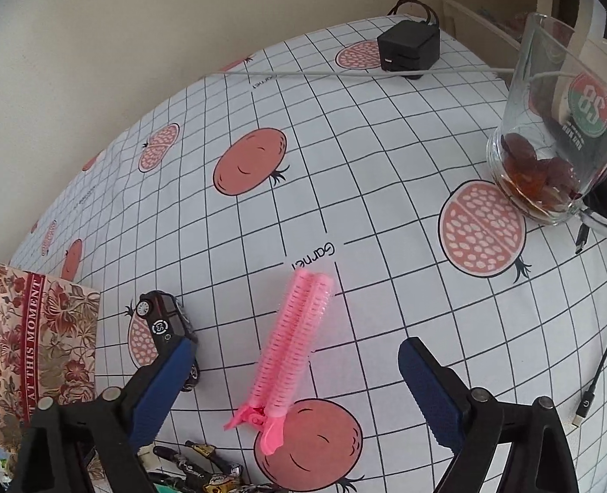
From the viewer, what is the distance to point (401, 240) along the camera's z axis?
156 millimetres

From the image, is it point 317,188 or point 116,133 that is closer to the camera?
point 317,188

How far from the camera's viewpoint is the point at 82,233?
0.279 meters

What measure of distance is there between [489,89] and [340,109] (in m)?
0.155

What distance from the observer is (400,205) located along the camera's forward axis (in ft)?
0.535

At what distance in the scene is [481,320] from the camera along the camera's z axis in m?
0.126

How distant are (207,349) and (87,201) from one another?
1.080ft

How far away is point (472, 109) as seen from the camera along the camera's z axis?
0.566ft

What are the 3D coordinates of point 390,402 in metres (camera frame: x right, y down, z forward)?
(0.050, 0.088, 0.127)

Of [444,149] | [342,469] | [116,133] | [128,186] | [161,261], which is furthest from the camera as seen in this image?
[116,133]

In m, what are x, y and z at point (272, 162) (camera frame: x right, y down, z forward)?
(-0.024, -0.067, 0.203)

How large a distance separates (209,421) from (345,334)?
116 mm

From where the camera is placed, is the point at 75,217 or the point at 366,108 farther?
the point at 75,217

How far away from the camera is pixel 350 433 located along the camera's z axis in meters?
0.125

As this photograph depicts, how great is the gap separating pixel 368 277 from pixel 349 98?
0.514 ft

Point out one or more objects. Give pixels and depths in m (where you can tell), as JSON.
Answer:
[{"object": "pink hair roller clip", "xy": [291, 355]}, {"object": "black USB cable", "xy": [592, 385]}, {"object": "toy car", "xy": [167, 325], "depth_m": 0.150}, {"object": "figurine", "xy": [219, 481]}, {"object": "glass mug", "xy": [558, 129]}, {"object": "black charger", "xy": [408, 48], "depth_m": 0.172}]

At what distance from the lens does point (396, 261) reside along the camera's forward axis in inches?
6.00

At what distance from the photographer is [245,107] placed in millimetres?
241
